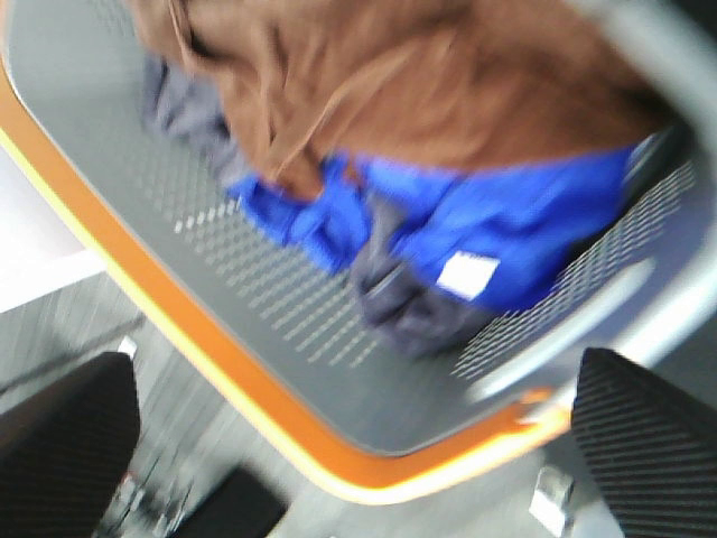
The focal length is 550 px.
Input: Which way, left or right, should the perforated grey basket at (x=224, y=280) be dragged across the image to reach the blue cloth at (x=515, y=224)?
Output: right
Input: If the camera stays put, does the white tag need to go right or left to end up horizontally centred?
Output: left
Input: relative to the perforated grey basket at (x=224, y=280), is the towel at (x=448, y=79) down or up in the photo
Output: up
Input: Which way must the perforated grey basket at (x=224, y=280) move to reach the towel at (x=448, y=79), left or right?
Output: right
